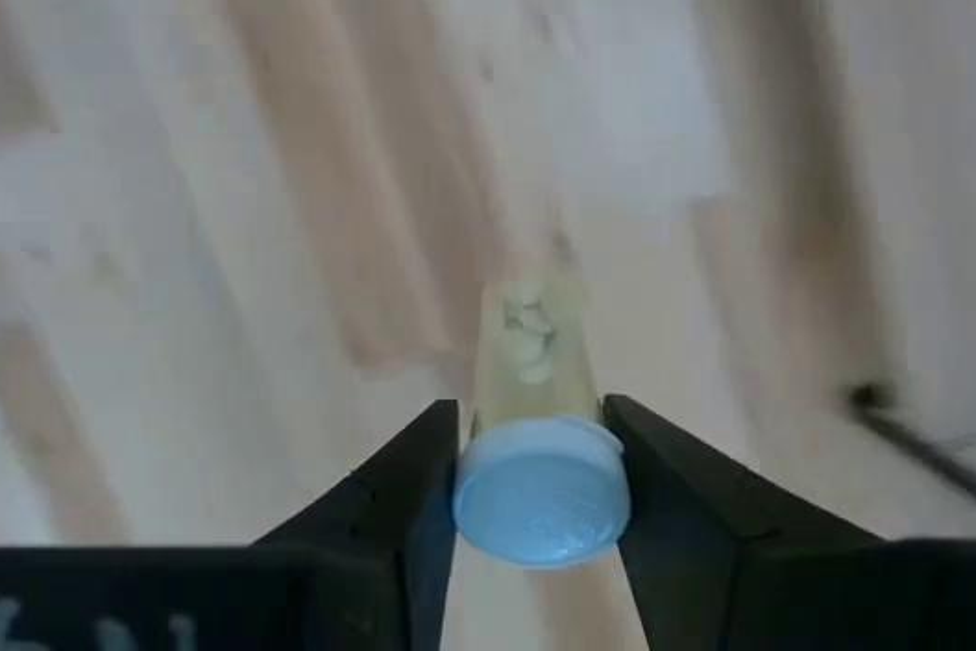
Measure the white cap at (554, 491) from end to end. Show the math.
Actual size ≈ 2.4 cm
Opposite edges: (455, 491), (627, 491)
Size in the image = 627 − 455 = 172 px
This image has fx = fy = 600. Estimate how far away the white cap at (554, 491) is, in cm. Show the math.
Distance = focal length × actual size ÷ size in the image = 600 × 2.4 ÷ 172 = 8.4 cm
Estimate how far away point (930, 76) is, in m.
0.18
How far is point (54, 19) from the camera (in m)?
0.25
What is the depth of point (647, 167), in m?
0.24
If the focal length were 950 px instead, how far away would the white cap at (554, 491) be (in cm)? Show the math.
Distance = focal length × actual size ÷ size in the image = 950 × 2.4 ÷ 172 = 13.3 cm
